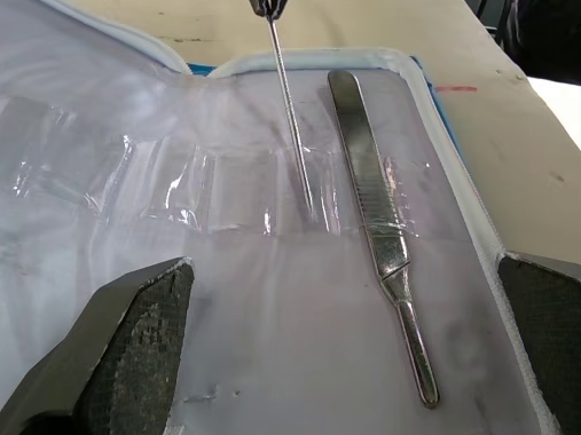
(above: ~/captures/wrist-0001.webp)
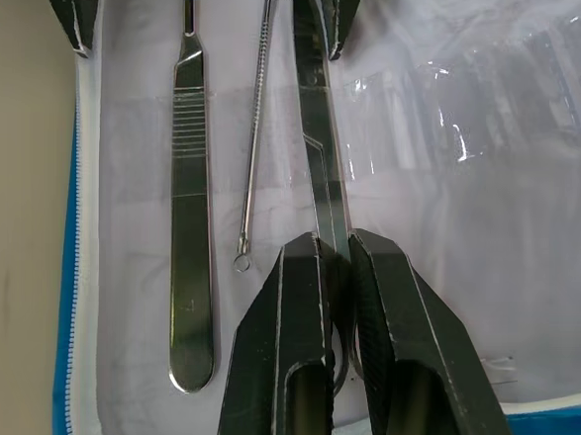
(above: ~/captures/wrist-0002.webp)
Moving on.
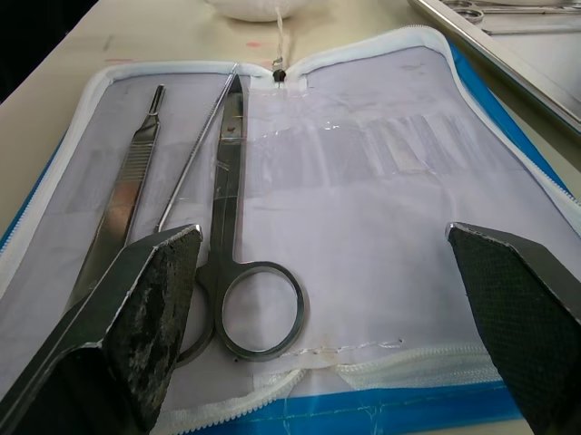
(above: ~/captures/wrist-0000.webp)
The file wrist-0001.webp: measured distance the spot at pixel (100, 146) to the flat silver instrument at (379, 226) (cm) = 8.2
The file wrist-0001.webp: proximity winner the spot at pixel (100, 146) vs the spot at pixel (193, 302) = spot at pixel (193, 302)
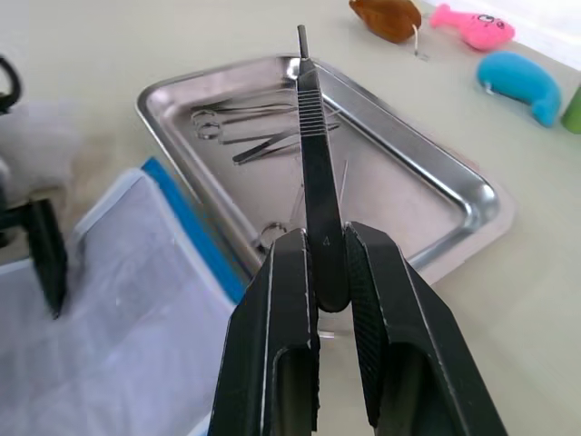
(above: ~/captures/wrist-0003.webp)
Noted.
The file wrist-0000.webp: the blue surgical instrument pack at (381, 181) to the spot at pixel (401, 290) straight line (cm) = 3.9
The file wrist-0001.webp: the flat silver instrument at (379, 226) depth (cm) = 11.5
